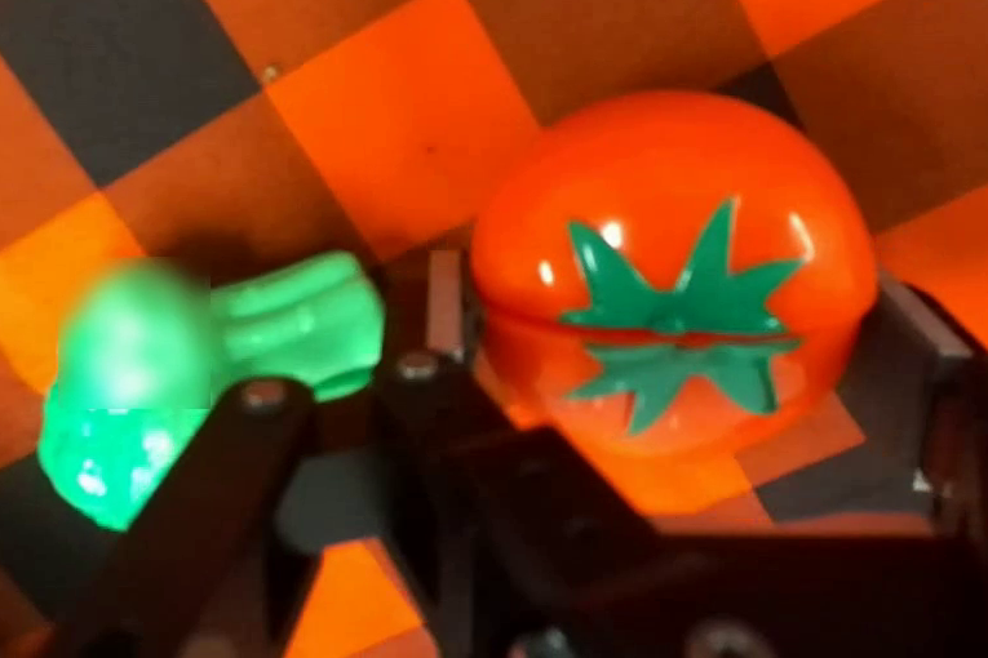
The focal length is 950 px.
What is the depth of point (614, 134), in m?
0.143
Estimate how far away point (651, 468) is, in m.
0.197
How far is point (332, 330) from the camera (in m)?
0.167
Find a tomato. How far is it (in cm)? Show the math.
Location: (672, 258)
Endpoints: (477, 288), (873, 255)
Size in the image = √((873 − 477)² + (288 − 255)²) = 397 px
Real size ≈ 6.0 cm
Depth = focal length × real size / size in the image = 950 × 6.0 / 397 = 14.4 cm
